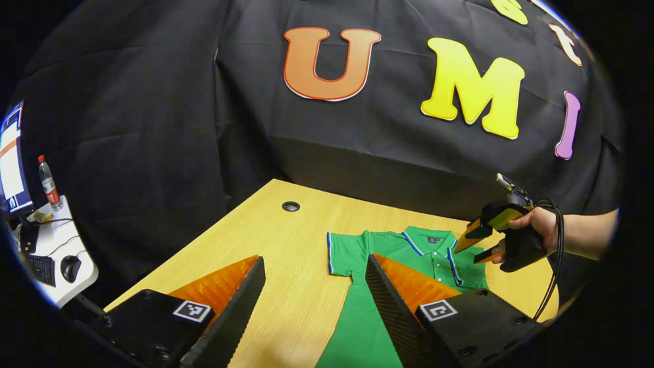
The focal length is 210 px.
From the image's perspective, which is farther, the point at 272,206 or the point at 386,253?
the point at 272,206

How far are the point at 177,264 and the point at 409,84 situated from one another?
750mm

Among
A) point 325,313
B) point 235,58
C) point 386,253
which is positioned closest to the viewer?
point 325,313

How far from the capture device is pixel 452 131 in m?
0.510

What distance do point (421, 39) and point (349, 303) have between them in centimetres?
75.0

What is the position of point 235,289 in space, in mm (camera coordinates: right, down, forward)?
(-50, 68, 95)

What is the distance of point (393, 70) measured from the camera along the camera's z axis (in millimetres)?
490

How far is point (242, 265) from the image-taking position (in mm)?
126

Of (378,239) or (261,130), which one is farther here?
(261,130)

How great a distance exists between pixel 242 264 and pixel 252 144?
2.058 feet

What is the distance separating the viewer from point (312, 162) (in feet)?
2.219

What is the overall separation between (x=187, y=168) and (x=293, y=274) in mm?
500

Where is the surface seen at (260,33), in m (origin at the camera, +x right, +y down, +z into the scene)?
(-0.212, -0.553, 0.493)

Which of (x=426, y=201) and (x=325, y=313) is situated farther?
(x=426, y=201)

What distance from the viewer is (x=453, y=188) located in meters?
0.581

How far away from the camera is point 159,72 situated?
35.6 centimetres

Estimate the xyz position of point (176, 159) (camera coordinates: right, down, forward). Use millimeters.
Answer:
(-460, -79, 519)

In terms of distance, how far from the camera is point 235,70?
0.531 metres

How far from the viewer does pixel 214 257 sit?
363 mm

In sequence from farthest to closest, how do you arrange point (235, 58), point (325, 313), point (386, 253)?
point (235, 58) → point (386, 253) → point (325, 313)

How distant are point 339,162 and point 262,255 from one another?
392 millimetres

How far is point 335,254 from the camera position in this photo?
43.2 centimetres

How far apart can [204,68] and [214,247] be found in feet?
1.920
